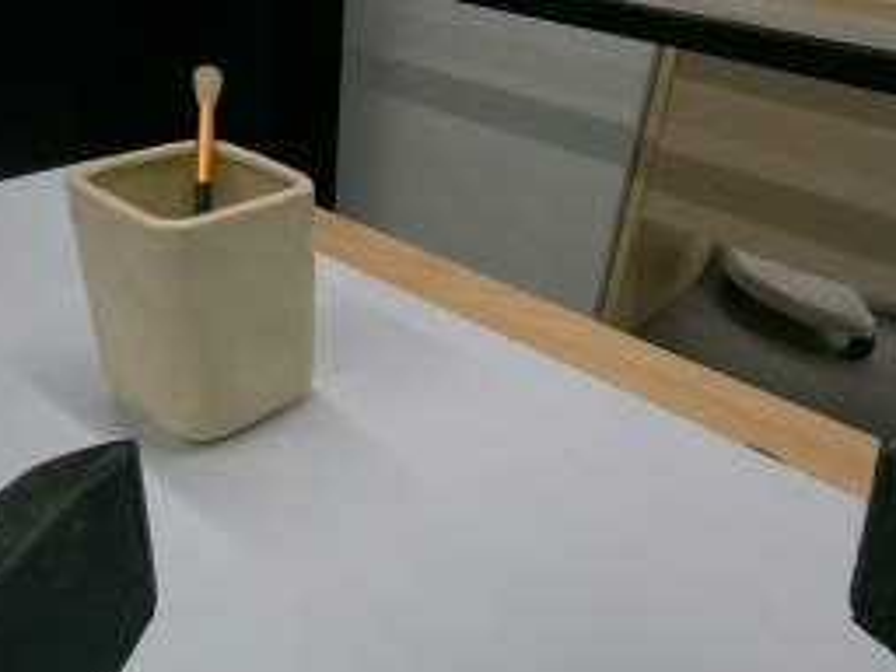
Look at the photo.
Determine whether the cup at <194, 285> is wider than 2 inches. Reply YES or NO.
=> YES.
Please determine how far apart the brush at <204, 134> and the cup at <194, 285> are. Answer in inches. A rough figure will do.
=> 3 inches.
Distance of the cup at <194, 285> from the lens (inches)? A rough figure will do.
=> 11 inches.
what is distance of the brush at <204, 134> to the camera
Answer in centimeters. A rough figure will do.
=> 33 centimeters.
